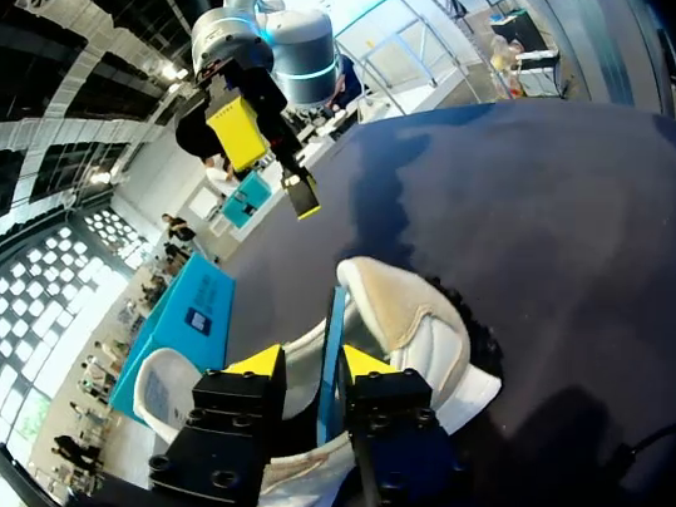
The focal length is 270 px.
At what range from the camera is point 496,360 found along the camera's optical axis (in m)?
0.146

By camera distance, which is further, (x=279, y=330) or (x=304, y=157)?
(x=304, y=157)

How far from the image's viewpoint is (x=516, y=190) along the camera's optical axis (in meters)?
0.218

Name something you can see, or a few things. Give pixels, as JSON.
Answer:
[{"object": "blue-edged insole", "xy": [332, 338]}]

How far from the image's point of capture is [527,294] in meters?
0.157

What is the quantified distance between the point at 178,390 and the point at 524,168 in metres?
0.351

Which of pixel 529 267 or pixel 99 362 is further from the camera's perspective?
pixel 99 362

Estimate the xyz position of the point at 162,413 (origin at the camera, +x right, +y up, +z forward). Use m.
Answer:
(-0.084, -0.081, 0.092)

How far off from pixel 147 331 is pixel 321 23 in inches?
33.42

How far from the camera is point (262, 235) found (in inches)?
31.27

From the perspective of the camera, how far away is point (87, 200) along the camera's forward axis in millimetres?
5529

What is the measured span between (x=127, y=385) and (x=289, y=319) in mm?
360

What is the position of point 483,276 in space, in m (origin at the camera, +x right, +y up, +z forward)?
(0.121, -0.020, 0.197)

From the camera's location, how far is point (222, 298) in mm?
582

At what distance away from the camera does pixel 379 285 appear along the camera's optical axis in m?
0.109

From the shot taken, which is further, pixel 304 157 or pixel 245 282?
pixel 304 157

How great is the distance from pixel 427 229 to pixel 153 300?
8.392 m

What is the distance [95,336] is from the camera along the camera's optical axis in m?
4.543
